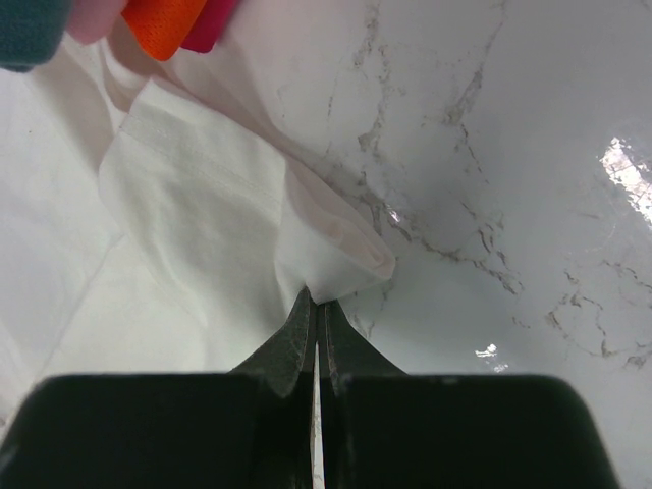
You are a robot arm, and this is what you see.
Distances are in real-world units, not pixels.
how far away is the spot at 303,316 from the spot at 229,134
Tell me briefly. About 2.8 in apart.
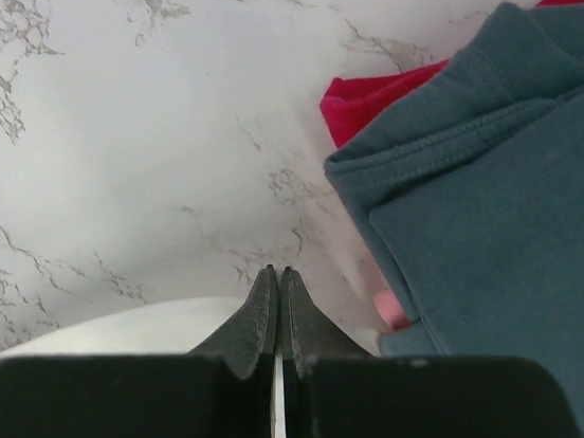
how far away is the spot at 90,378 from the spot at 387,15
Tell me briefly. About 8.2 in apart.
